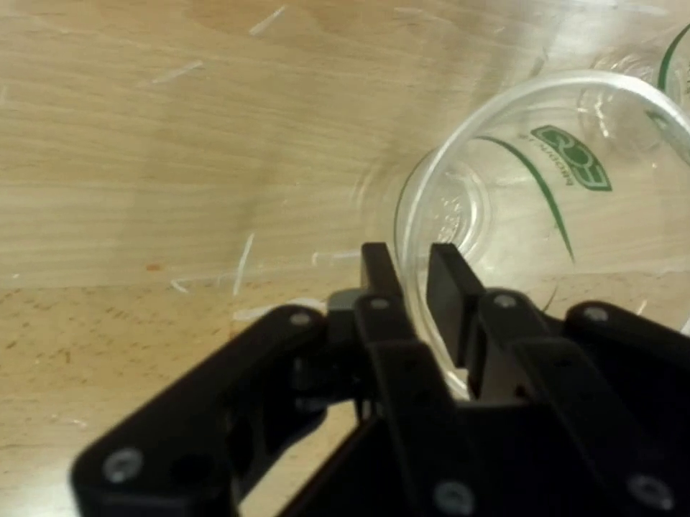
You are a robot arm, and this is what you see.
1. Guess how far the cup at (578, 157) is from the lens. Measure in centimetres. Spell it out.
Twenty-six centimetres.
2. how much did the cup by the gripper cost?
Can't tell from the photo.
3. Please tell me the depth of pixel (102, 347) as seen from the camera. Measure in centimetres. Spell it out.
Twenty-two centimetres.
4. What's the 3D distance pixel (88, 138) to the cup at (578, 157) (centimetres)? Spell it out.
Twenty-two centimetres.
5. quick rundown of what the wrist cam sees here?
A black gripper reaches in from the bottom with its fingers either side of the rim of a clear cup with green printing. Part of what looks like another clear cup shows at the top right. They're on a scuffed, light wood-look surface.
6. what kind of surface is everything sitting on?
A light wood-look surface with scuffs and white scratch-like marks.
